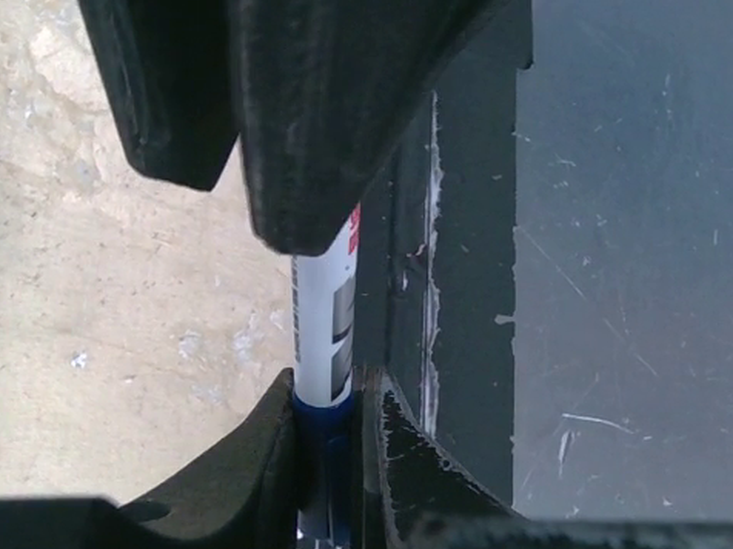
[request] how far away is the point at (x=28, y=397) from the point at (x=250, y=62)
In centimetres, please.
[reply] 25.8
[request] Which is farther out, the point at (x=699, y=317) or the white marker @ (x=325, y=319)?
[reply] point at (x=699, y=317)
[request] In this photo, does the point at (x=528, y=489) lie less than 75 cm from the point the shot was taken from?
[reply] yes
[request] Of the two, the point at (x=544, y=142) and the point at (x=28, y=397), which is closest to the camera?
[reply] point at (x=28, y=397)
